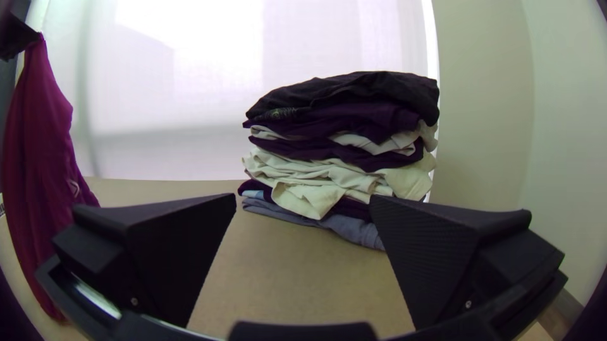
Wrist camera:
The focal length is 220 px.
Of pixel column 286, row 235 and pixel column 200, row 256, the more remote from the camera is pixel column 286, row 235.
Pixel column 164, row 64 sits 20.9 in from the camera.
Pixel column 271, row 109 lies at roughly 14.2 in from the camera.
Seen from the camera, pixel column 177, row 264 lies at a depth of 2.2 in.
